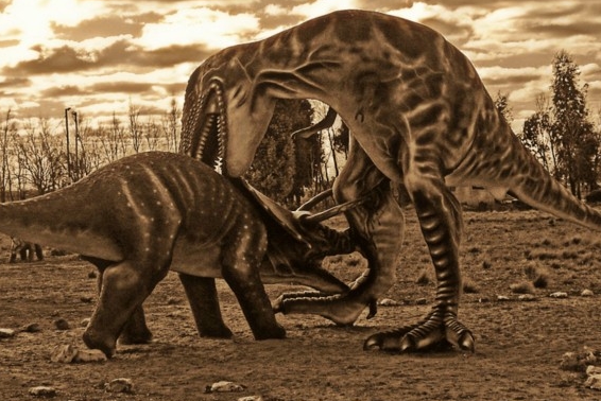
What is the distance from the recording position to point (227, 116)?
8365mm

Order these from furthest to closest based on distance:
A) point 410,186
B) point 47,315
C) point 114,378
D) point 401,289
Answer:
point 401,289 > point 47,315 > point 410,186 > point 114,378

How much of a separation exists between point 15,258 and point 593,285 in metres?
15.8

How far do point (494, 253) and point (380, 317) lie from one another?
11.0 metres

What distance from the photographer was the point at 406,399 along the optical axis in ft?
18.8

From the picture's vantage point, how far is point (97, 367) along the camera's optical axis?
22.7ft

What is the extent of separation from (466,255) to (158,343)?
43.4 feet

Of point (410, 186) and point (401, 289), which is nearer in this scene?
point (410, 186)

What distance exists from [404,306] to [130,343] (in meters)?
4.28

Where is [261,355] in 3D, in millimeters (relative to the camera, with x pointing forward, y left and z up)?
(7383, 328, -1311)

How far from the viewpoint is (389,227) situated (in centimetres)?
890

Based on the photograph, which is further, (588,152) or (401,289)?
(588,152)

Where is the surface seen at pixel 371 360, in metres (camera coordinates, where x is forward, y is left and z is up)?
(7.21, -0.58, -1.31)

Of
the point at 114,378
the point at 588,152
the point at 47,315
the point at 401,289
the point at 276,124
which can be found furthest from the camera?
the point at 588,152

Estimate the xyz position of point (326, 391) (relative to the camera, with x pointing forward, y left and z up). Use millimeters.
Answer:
(5987, -177, -1307)

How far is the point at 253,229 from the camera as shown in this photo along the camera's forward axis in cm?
802

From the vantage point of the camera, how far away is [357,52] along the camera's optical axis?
7856 millimetres

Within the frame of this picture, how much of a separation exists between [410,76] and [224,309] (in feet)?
14.9

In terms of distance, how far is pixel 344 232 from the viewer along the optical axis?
29.5 feet

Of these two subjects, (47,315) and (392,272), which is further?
(47,315)

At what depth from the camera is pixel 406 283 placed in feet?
47.2

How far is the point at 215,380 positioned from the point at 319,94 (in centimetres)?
290

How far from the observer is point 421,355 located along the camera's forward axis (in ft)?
24.5
